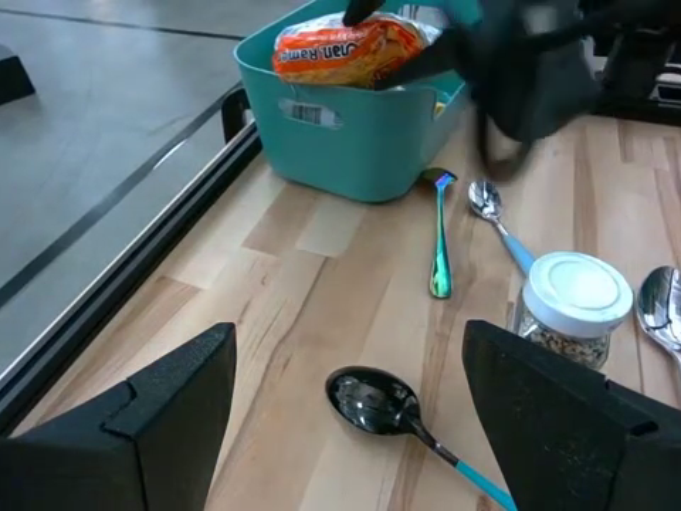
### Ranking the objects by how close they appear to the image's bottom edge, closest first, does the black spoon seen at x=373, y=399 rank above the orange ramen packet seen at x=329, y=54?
Yes

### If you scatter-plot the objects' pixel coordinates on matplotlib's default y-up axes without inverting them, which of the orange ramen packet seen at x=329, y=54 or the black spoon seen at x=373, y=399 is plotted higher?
The black spoon

